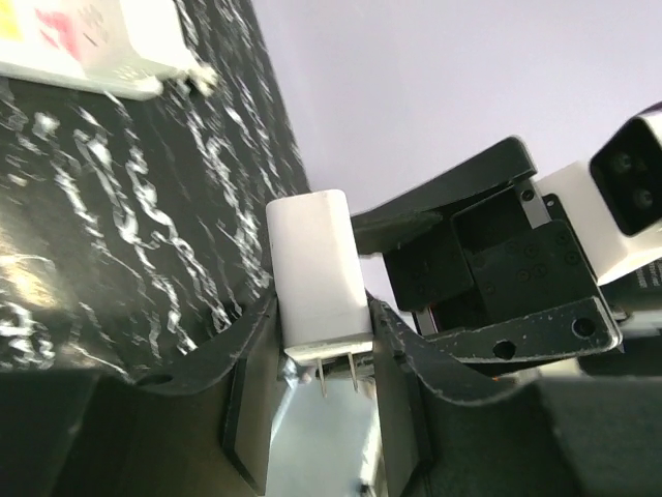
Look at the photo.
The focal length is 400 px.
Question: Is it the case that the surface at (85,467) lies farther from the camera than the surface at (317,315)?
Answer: No.

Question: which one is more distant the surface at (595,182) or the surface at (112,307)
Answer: The surface at (112,307).

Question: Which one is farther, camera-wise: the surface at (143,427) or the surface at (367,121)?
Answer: The surface at (367,121).

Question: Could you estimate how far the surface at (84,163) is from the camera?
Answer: About 34.5 centimetres.

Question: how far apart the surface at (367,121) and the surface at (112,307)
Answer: About 56.3 centimetres.

